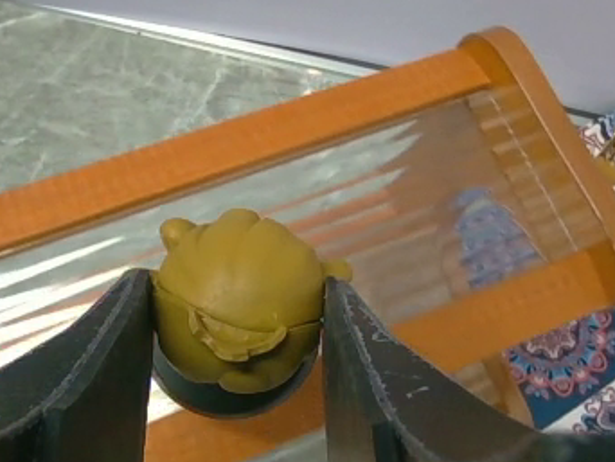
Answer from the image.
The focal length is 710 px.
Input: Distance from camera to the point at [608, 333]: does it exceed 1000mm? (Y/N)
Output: N
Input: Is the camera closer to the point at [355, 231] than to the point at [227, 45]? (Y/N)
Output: Y
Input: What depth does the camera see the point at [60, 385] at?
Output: About 86mm
